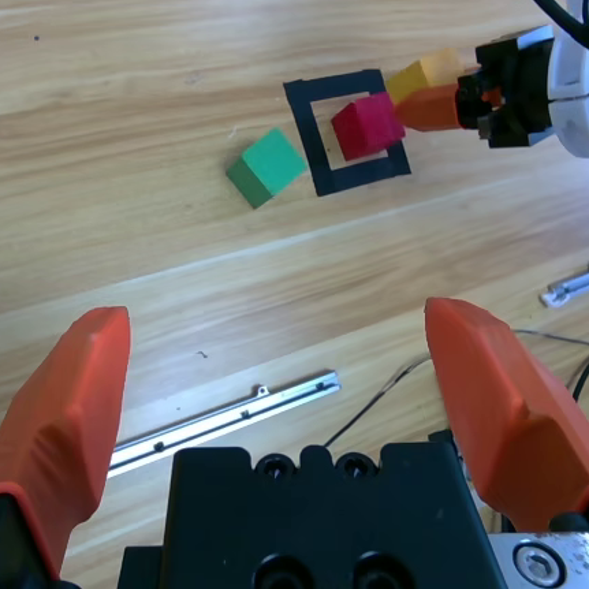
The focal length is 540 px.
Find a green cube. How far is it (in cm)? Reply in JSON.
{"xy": [268, 167], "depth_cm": 40.5}
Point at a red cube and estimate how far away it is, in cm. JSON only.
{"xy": [369, 126], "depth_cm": 43.5}
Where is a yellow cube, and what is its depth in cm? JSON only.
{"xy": [424, 71], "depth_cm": 37.8}
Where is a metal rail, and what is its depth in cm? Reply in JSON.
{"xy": [222, 418], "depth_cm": 40.5}
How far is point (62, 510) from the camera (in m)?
0.10
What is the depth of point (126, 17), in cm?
42.3
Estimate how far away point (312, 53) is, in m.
0.47
